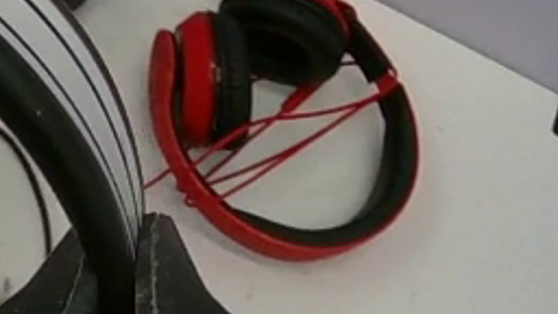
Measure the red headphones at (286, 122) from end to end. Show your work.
Physical size ≈ 17.8 cm
Edge pixels: (190, 16), (383, 229)
Apparent size = √((383 - 190)² + (229 - 16)²) = 287 px
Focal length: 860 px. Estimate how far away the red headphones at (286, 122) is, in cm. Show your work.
Distance from the camera = focal length × physical size / apparent size = 860 × 17.8 / 287 = 53.3 cm
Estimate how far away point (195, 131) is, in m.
0.518
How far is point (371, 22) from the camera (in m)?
0.650
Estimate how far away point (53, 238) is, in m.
0.528
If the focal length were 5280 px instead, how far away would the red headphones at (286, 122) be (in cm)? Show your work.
Distance from the camera = focal length × physical size / apparent size = 5280 × 17.8 / 287 = 327.5 cm
